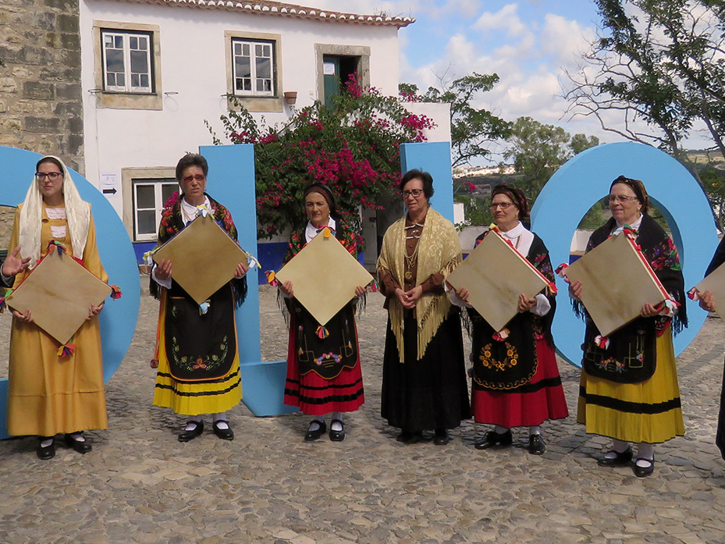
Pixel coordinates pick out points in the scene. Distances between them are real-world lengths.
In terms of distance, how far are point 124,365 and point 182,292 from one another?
9.03 ft

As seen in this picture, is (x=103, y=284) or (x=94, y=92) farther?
(x=94, y=92)

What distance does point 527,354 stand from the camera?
497 cm

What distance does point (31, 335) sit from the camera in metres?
4.84

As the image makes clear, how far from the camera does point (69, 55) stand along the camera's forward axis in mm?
11065

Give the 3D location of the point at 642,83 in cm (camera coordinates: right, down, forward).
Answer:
(597, -404, 1790)

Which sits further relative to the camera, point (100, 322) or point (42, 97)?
point (42, 97)

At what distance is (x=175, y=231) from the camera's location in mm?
5254

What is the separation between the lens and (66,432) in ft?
16.1

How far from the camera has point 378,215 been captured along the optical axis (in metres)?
16.8

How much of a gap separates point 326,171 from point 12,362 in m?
9.88

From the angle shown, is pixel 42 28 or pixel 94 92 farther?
pixel 94 92

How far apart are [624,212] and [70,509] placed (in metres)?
3.35

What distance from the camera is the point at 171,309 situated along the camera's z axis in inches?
207

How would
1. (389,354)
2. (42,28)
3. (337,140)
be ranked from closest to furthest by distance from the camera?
(389,354) → (42,28) → (337,140)

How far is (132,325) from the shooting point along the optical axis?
17.9ft

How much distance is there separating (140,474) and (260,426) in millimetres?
1184

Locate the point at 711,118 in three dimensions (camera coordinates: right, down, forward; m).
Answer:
(7.26, -3.23, 17.59)

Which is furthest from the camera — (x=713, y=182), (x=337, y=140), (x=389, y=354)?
(x=713, y=182)

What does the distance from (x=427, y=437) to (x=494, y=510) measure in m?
1.27

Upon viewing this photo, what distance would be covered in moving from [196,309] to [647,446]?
2786 mm

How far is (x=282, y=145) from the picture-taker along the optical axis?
49.0 feet

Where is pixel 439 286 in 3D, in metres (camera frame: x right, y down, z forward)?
(0.46, 0.08, 5.10)
